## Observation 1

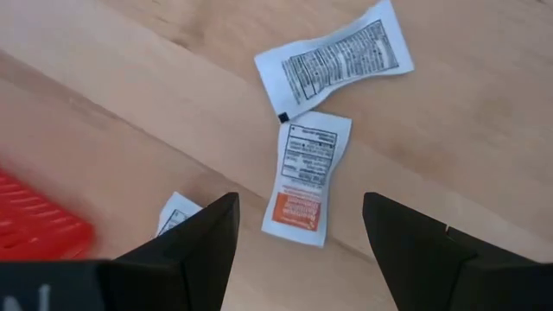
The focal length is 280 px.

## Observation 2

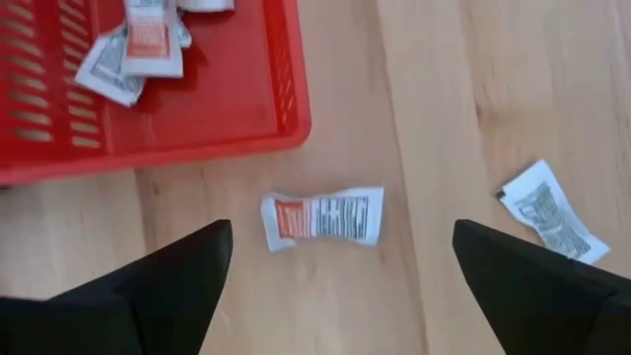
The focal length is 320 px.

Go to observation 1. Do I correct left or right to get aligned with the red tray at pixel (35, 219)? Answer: left
